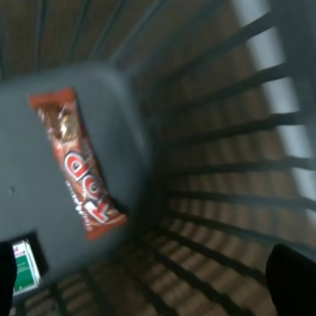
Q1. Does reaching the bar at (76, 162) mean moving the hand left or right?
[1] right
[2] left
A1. 2

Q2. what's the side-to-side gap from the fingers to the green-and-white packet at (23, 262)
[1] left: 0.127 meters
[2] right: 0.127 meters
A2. 1

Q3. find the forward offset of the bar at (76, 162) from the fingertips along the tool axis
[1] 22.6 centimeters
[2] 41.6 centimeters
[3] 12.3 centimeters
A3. 1

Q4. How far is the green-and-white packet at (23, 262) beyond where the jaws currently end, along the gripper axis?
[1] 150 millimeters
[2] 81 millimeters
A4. 1

